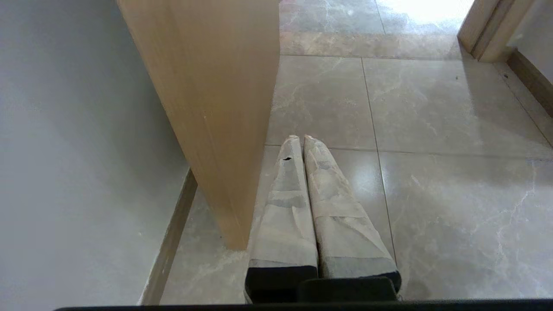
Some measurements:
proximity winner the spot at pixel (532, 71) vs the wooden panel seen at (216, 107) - The wooden panel seen at (216, 107)
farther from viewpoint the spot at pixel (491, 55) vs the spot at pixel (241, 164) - The spot at pixel (491, 55)
